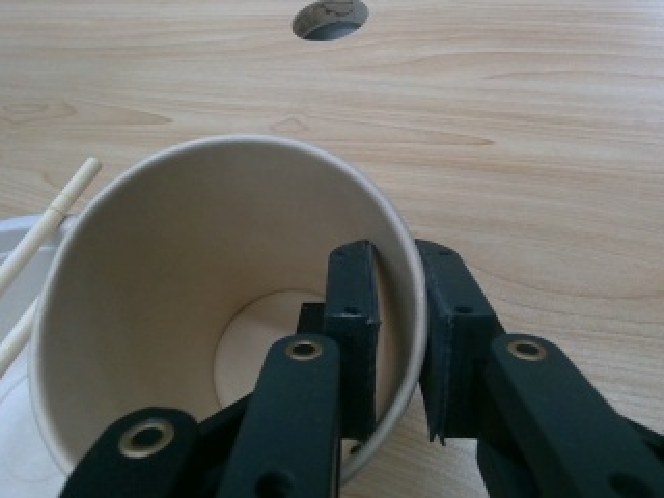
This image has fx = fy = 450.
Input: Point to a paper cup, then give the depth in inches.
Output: 183,281, 6 in
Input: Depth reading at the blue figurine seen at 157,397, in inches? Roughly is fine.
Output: I'd need a view that shows the blue figurine, and this one doesn't.
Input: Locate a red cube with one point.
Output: I don't see the red cube anywhere in the frame.
